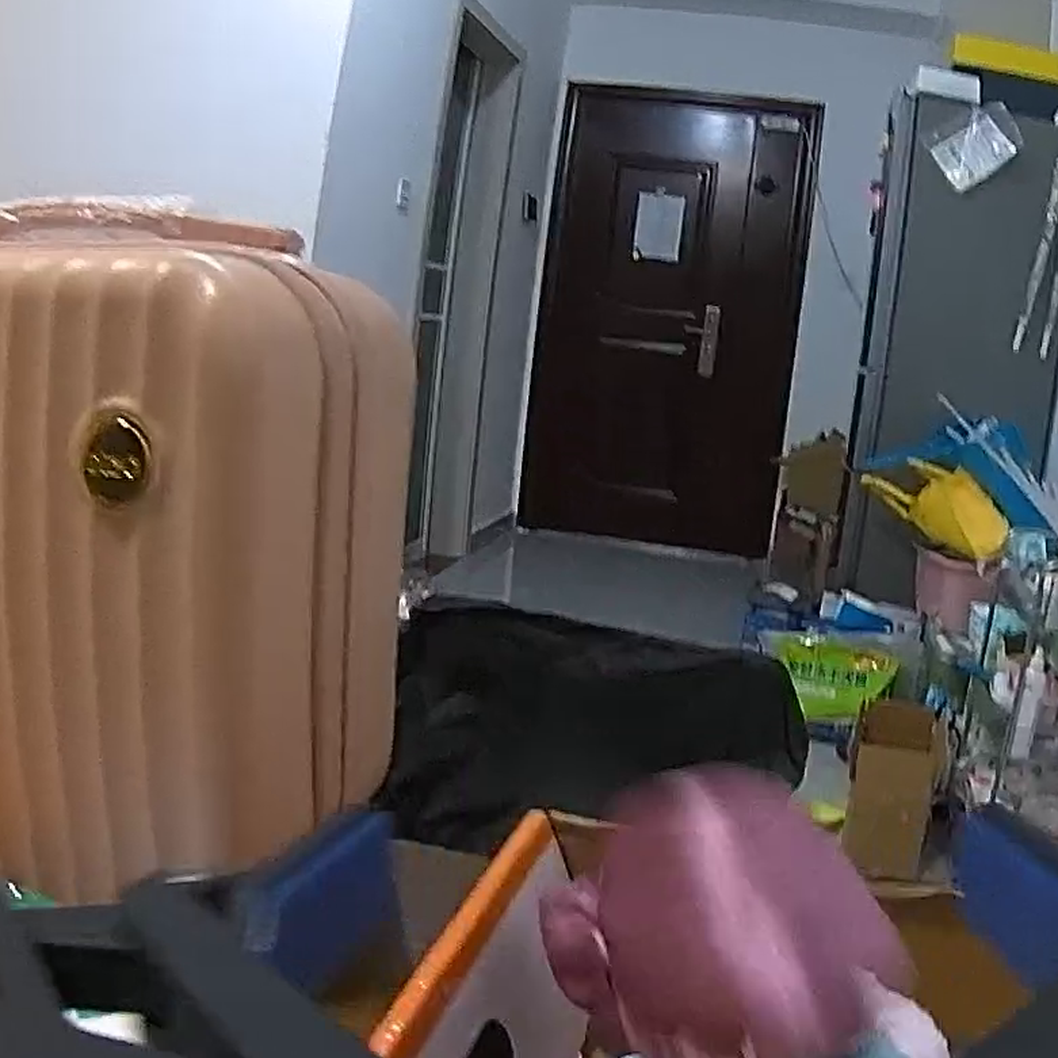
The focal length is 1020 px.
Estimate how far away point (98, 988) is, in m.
0.08
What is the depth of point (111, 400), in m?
0.25
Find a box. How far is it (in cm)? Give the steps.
Position in the image: (897, 762)
Edges: (851, 780), (933, 797)
Size in the image = sqrt((933 - 851)^2 + (797 - 780)^2) = 84 px
Physical size: about 16.7 cm
Depth = focal length * physical size / size in the image = 1020 * 16.7 / 84 = 202.8 cm
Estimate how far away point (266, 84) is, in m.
2.27
